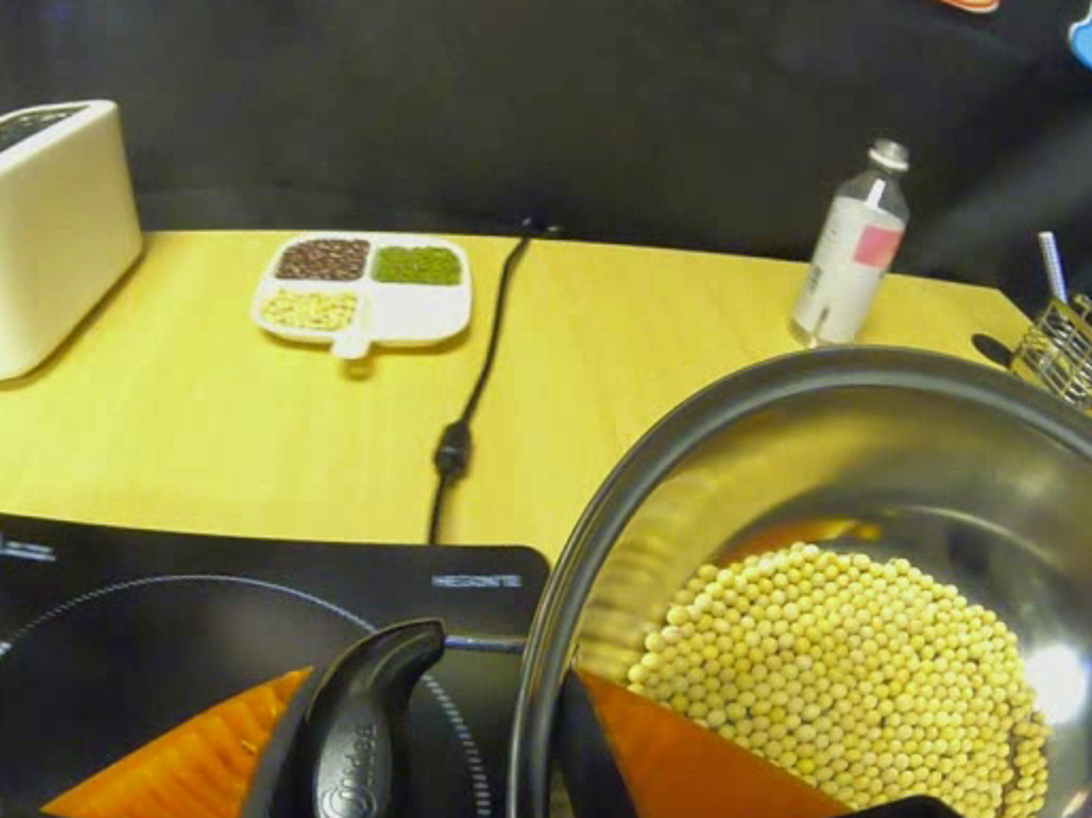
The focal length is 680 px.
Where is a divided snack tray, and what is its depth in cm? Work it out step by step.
Pixel: (347, 311)
Opposite edges: (256, 295), (470, 295)
Size in the image = 470 - 256 = 214 px
Real size ≈ 15.7 cm
Distance = focal length * real size / size in the image = 680 * 15.7 / 214 = 49.9 cm
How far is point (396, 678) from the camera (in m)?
0.114
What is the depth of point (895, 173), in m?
0.373
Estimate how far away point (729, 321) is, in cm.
49.8
